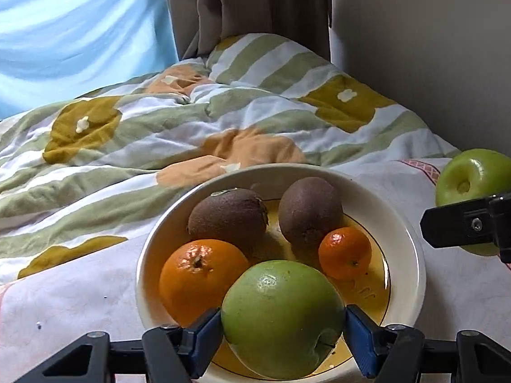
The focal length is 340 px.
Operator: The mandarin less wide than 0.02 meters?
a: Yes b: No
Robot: b: No
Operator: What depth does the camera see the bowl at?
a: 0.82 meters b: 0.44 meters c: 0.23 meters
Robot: c: 0.23 meters
